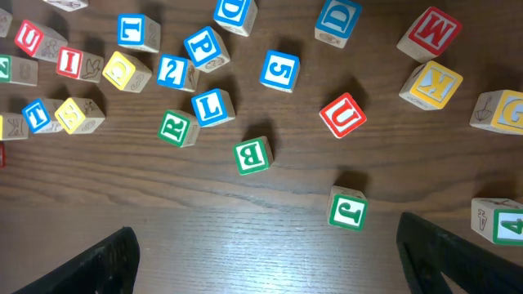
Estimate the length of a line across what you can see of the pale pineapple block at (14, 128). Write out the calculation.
Physical size ≈ 3.1 cm
Edges: (14, 113), (14, 139)
Apparent size = 139 - 113 = 26 px
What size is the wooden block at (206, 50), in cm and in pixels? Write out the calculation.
Physical size ≈ 3.9 cm
Edges: (197, 33), (217, 69)
Apparent size = √((217 - 197)² + (69 - 33)²) = 41 px
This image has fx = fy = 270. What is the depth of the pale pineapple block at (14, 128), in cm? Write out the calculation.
Depth = focal length · physical size / apparent size = 270 · 3.1 / 26 = 32.2 cm
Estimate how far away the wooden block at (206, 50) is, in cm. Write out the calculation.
Depth = focal length · physical size / apparent size = 270 · 3.9 / 41 = 25.7 cm
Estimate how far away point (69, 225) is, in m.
0.336
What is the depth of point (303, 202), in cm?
27.6
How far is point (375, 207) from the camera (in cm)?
26.3
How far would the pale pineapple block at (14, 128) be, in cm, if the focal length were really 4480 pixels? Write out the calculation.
Depth = focal length · physical size / apparent size = 4480 · 3.1 / 26 = 534.2 cm
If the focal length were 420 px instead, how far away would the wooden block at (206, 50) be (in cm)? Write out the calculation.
Depth = focal length · physical size / apparent size = 420 · 3.9 / 41 = 40.0 cm
